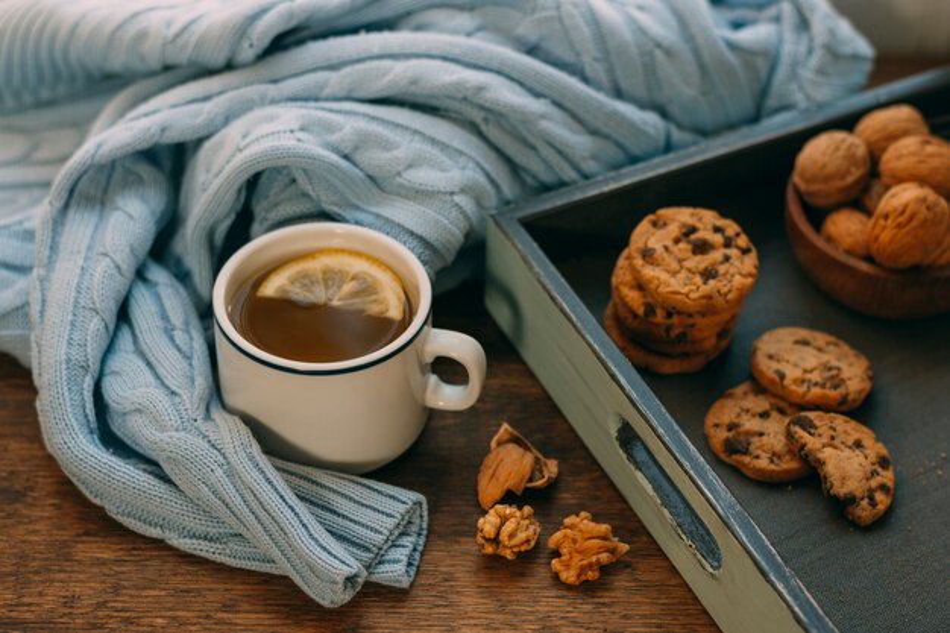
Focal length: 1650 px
- What's the depth of the walnut at (512, 468) in this frame, in mm?
- 690 millimeters
- What's the camera's distance to the round cookie at (692, 260), in mm?
- 700 millimeters
- How far off is the white ceramic mug from whoever took this picture, in mm?
- 654 millimeters
